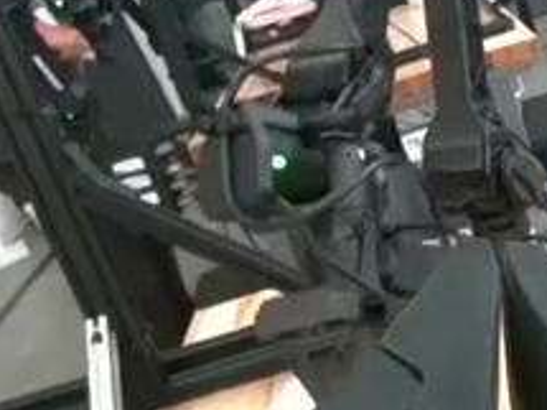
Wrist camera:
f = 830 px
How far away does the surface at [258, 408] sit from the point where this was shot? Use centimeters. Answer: about 75.7 centimeters
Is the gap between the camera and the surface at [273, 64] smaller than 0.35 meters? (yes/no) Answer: no
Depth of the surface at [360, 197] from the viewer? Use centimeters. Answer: about 55.7 centimeters
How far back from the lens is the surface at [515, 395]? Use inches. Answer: about 3.6 inches
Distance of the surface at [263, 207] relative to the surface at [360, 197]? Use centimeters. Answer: about 7.2 centimeters
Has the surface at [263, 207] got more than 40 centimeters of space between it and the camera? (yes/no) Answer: yes
